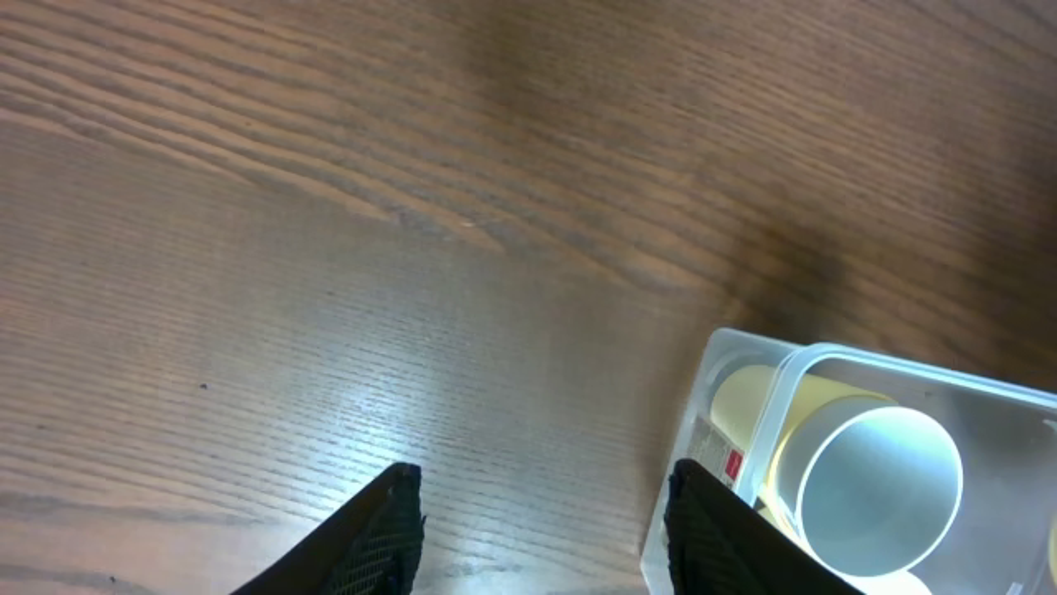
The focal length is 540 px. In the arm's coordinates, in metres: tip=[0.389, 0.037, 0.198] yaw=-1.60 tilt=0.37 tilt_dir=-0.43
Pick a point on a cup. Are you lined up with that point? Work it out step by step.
Cup: pixel (867, 468)
Going straight down, the gripper lands at: (476, 314)
Gap right in the image ≈ 0.179 m
Gap up in the image ≈ -0.063 m
Image right, in the arm's axes = (cos(yaw), sin(yaw)) = (cos(-1.60), sin(-1.60)) = (-0.029, -1.000)
Image up, in the arm's axes = (-sin(yaw), cos(yaw)) = (1.000, -0.029)
Move = gap right * image right + gap up * image up = 0.179 * (-0.029, -1.000) + (-0.063) * (1.000, -0.029) = (-0.068, -0.177) m
New position = tip + move = (0.389, 0.037) + (-0.068, -0.177) = (0.321, -0.140) m
Distance to move = sqrt((-0.068)^2 + (-0.177)^2) = 0.190 m
Lined up (within 0.02 m)? 0.190 >= 0.02, so no
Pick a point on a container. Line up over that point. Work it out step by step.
Container: pixel (996, 415)
Going straight down, the gripper lands at: (476, 314)
Gap right in the image ≈ 0.345 m
Gap up in the image ≈ -0.072 m
Image right, in the arm's axes = (cos(yaw), sin(yaw)) = (cos(-1.60), sin(-1.60)) = (-0.029, -1.000)
Image up, in the arm's axes = (-sin(yaw), cos(yaw)) = (1.000, -0.029)
Move = gap right * image right + gap up * image up = 0.345 * (-0.029, -1.000) + (-0.072) * (1.000, -0.029) = (-0.082, -0.343) m
New position = tip + move = (0.389, 0.037) + (-0.082, -0.343) = (0.307, -0.306) m
Distance to move = sqrt((-0.082)^2 + (-0.343)^2) = 0.353 m
Lined up already (within 0.02 m)? 0.353 >= 0.02, so no
